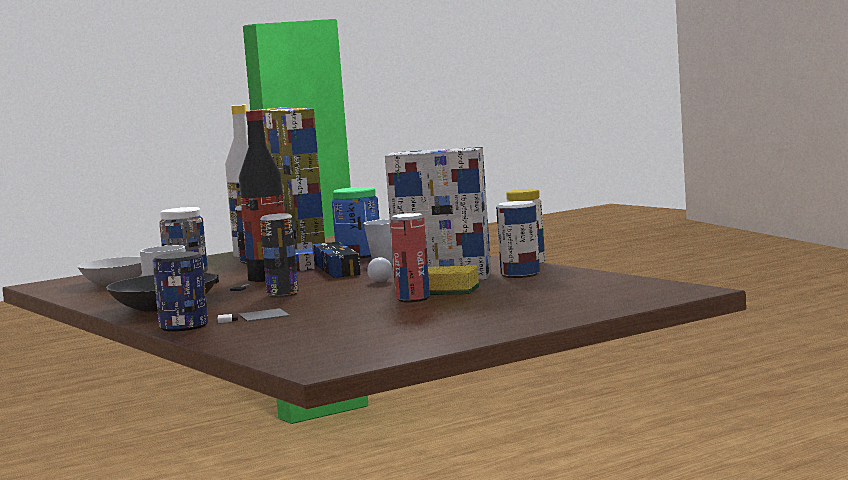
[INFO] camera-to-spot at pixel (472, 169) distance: 2.40 m
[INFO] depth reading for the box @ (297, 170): 2.86 m
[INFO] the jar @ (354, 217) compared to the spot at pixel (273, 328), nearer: the spot at pixel (273, 328)
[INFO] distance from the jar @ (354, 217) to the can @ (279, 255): 0.39 m
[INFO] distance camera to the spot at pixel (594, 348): 4.91 m
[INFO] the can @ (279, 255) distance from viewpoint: 2.39 m
